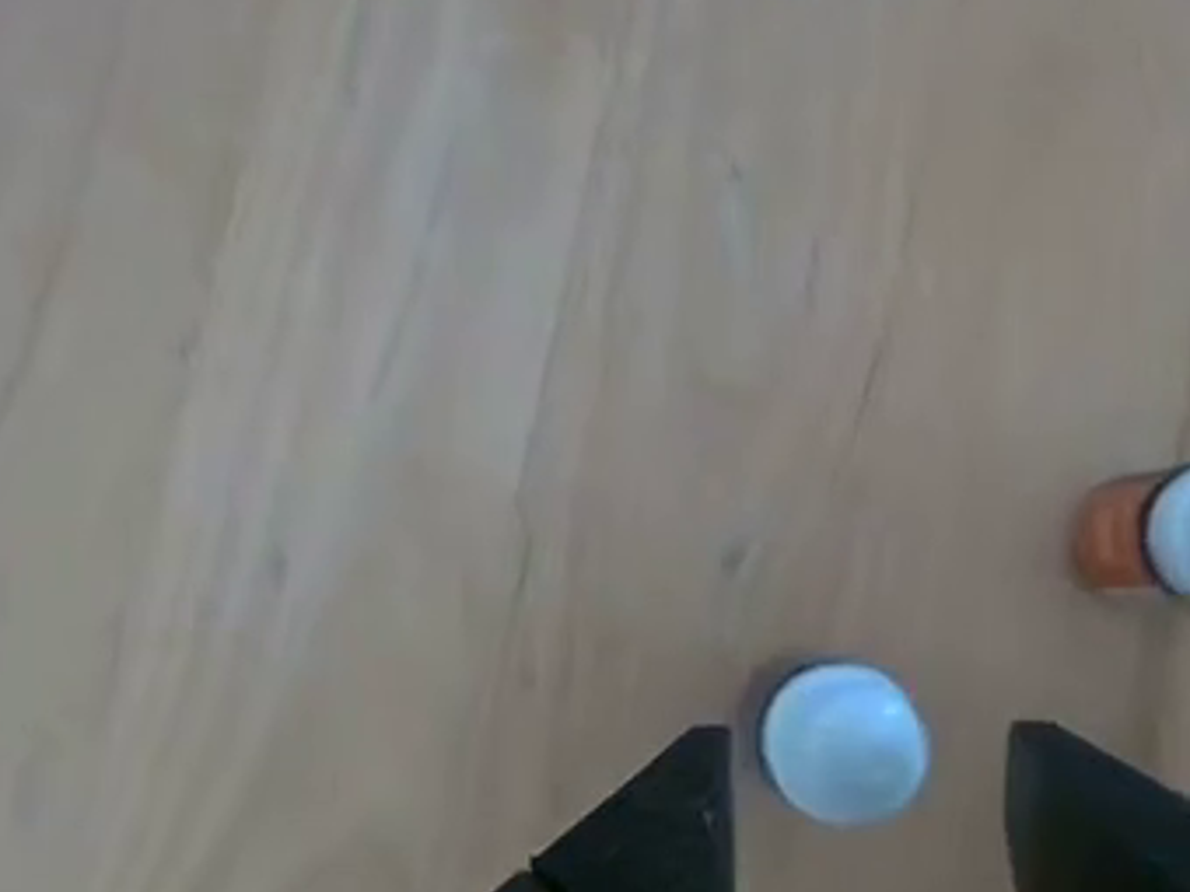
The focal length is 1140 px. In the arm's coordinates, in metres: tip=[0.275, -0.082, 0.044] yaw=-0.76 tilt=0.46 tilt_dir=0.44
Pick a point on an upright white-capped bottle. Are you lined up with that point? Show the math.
Upright white-capped bottle: pixel (845, 746)
Spot straight below the gripper: (795, 738)
Error right in the image ≈ 0.006 m
Error up in the image ≈ -0.001 m
Image right, in the arm's axes = (cos(yaw), sin(yaw)) = (cos(-0.76), sin(-0.76)) = (0.725, -0.689)
Image up, in the arm's axes = (-sin(yaw), cos(yaw)) = (0.689, 0.725)
Move = error right * image right + error up * image up = 0.006 * (0.725, -0.689) + (-0.001) * (0.689, 0.725) = (0.004, -0.005) m
Goal = tip + move = (0.275, -0.082) + (0.004, -0.005) = (0.279, -0.087) m
Distance to move = sqrt(0.004^2 + (-0.005)^2) = 0.006 m
Lined up (within 0.02 m)? 0.006 < 0.02, so yes
